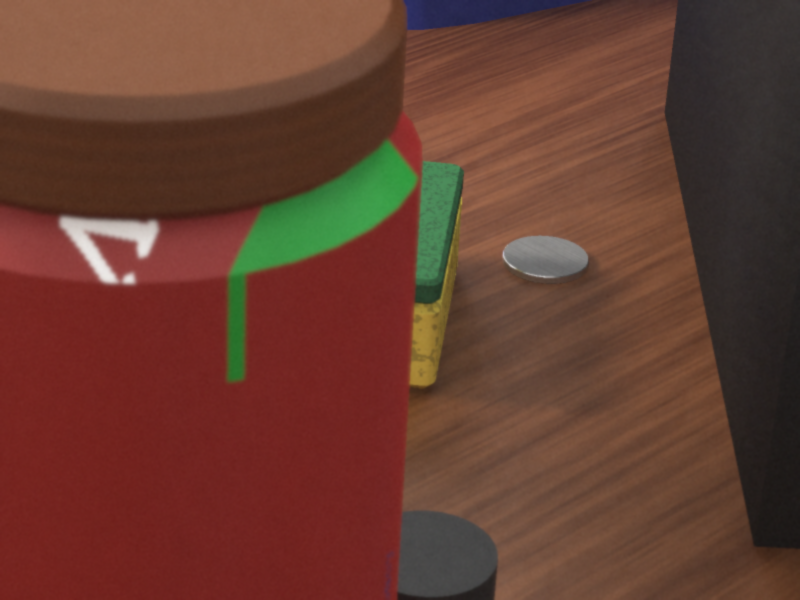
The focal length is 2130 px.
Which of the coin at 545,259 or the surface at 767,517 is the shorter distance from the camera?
Going with the surface at 767,517.
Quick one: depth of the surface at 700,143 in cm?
Close to 51.5 centimeters.
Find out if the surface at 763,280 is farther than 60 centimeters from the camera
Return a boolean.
false
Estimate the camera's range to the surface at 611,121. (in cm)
It's about 58.0 centimeters away.
